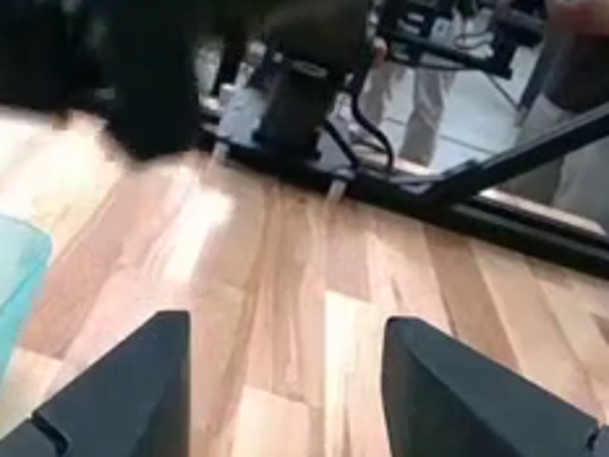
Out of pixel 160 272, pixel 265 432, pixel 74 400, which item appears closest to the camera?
pixel 74 400

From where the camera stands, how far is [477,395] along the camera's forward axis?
0.08 m

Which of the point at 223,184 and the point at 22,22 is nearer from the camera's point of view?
the point at 22,22

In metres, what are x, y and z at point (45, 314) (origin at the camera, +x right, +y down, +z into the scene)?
(-0.133, 0.044, 0.423)

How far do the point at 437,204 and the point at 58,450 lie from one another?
0.74 meters

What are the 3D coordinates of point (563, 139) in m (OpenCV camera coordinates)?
(0.224, -0.078, 0.761)

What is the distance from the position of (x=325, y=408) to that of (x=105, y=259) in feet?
0.54

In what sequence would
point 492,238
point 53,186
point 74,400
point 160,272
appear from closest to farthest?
point 74,400, point 160,272, point 53,186, point 492,238

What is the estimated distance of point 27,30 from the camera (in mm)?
257

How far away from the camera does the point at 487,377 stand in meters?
0.09

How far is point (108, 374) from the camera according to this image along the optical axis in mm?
84

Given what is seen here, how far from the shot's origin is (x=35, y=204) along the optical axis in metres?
0.55

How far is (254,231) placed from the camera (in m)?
0.63

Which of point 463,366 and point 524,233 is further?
point 524,233

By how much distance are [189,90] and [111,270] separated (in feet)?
0.93

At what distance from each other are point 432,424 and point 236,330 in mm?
399

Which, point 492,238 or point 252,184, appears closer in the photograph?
point 252,184

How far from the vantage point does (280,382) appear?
449mm

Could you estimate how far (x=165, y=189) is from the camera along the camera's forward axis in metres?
0.65

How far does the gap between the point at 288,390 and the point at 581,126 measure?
17.07 inches

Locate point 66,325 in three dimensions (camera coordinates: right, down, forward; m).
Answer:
(-0.121, 0.049, 0.422)

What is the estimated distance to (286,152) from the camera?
0.76m

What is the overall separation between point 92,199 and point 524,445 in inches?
21.34
